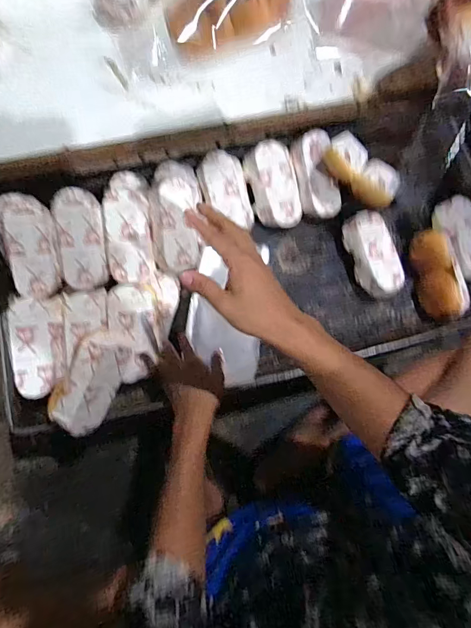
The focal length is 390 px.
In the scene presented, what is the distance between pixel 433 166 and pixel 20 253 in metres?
0.69

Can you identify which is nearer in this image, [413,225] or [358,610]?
[358,610]

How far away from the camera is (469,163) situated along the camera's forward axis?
657 mm

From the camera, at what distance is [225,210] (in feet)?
2.06

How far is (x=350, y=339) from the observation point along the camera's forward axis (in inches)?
25.85

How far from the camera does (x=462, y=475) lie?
330 mm

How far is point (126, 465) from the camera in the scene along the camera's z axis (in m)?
0.77

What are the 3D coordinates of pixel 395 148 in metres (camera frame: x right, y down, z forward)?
(0.291, -0.303, 0.689)

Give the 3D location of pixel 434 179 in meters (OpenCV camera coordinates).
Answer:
(0.350, -0.238, 0.668)

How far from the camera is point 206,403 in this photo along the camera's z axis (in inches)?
19.75

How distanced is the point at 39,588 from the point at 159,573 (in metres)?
0.49

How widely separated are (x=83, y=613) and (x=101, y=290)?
53.9 cm

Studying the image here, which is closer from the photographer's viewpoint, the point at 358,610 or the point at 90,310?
the point at 358,610

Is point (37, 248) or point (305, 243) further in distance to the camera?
point (305, 243)

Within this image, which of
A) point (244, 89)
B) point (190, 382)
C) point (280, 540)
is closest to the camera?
point (280, 540)

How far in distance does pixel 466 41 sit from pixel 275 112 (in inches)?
10.35

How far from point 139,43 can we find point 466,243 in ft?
2.08

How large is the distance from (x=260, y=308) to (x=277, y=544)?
29.7 centimetres

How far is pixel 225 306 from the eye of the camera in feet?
1.15

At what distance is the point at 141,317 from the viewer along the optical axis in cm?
57.2

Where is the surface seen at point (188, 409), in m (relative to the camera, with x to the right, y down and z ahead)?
(-0.057, 0.114, 0.490)

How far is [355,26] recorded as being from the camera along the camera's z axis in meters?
0.67

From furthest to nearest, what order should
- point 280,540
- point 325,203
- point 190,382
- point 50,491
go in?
point 50,491 > point 325,203 > point 190,382 > point 280,540
